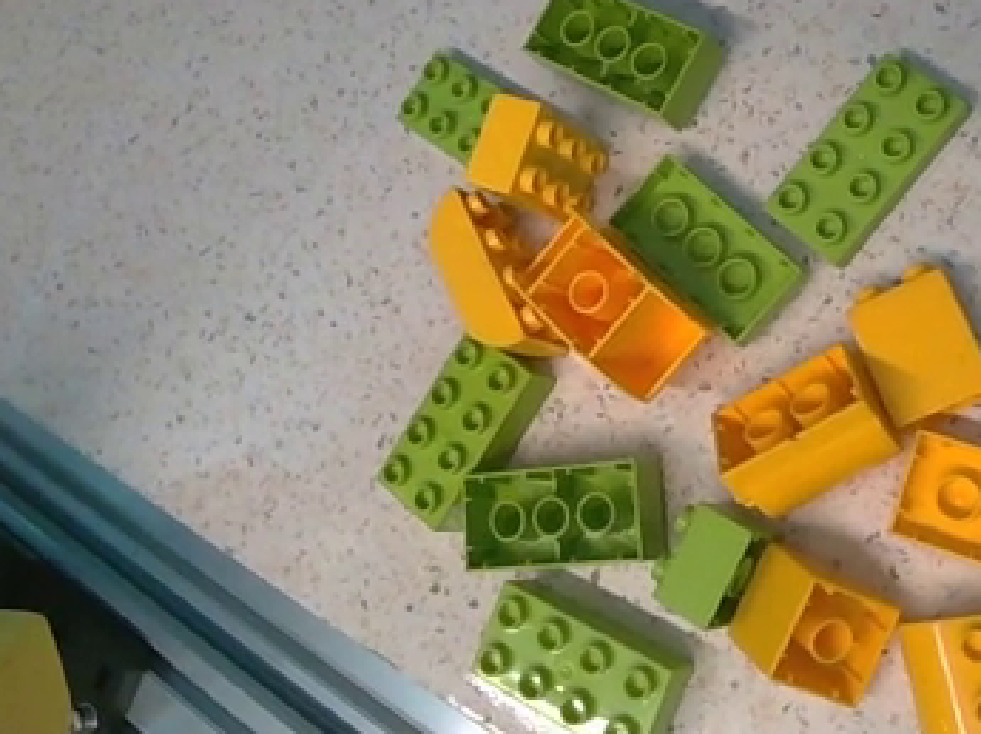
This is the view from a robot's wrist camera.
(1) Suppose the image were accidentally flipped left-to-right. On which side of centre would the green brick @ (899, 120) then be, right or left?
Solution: left
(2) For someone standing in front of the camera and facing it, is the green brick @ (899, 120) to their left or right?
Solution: left
